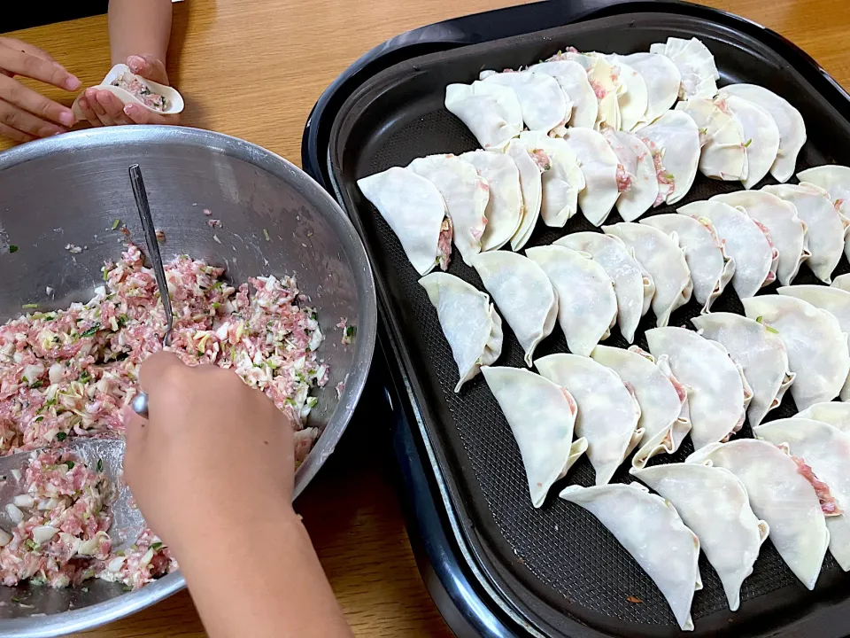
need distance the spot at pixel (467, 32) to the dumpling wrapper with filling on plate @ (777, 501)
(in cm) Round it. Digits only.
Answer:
37
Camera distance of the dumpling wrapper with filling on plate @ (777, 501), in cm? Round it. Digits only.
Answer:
48
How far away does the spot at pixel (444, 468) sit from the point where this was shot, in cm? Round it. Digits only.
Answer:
47
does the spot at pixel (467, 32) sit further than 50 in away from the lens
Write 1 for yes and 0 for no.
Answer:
0
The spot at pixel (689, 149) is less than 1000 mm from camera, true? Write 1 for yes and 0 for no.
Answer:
1
